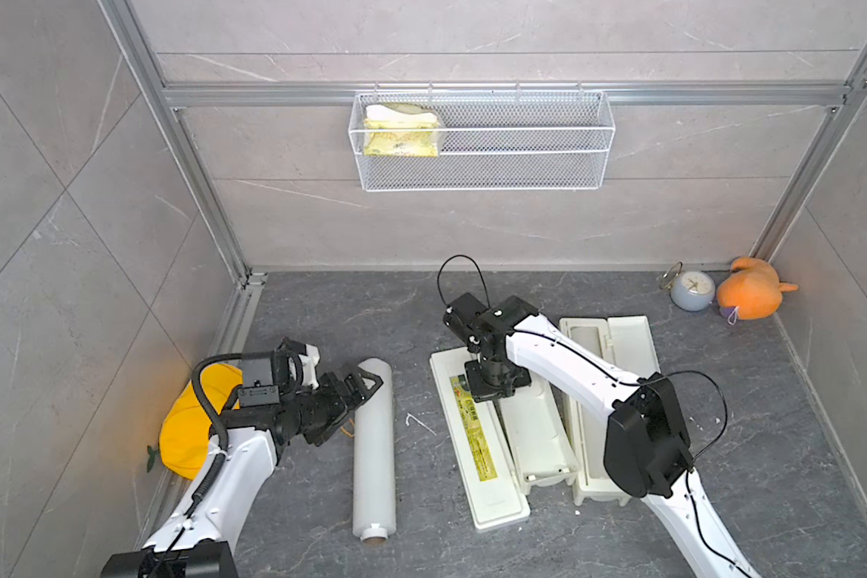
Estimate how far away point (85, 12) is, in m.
0.786
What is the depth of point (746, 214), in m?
1.155
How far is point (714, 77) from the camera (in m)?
0.923
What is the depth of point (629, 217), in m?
1.155
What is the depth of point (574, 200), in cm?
112.3
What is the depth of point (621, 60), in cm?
90.4
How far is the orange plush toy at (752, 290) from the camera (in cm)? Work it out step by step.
Actual span: about 11.5 cm
Edge pixels: (729, 271), (775, 310)
Span in pixels = sqrt((775 - 729)^2 + (310 - 271)^2) = 60 px
Focal length: about 540 px
Distance from the camera = focal length * actual span / span in pixels = 540 * 11.5 / 60 = 103.5 cm
